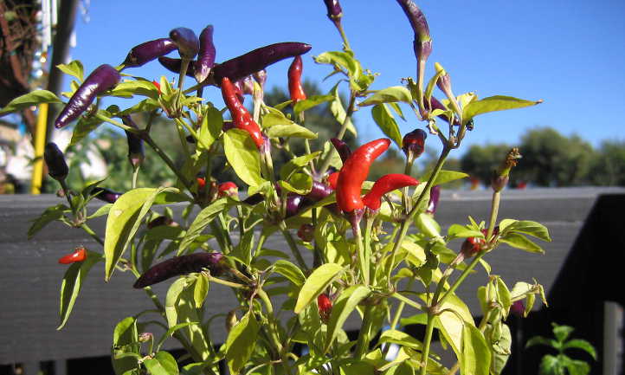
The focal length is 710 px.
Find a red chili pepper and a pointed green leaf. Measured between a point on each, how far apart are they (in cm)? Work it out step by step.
Red chili pepper: pixel (357, 174), depth: about 34.1 cm
Pointed green leaf: pixel (493, 106), depth: about 32.5 cm
Offset in the image plane: about 6.8 cm
Depth offset = 34.1 - 32.5 = 1.6 cm
Total distance = sqrt(offset in the image plane^2 + depth offset^2) = sqrt(6.8^2 + 1.6^2) = 7.0 cm
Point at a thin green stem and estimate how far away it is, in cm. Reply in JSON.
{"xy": [168, 161], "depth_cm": 38.7}
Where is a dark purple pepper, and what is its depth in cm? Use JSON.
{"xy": [258, 60], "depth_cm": 37.2}
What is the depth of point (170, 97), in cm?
36.3
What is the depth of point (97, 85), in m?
0.342
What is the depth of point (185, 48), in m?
0.352
